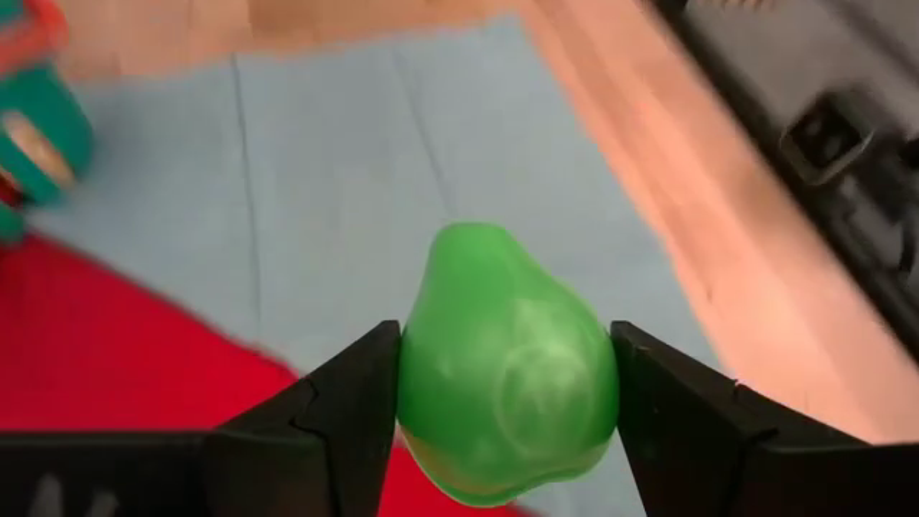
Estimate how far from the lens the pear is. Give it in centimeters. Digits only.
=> 8.4
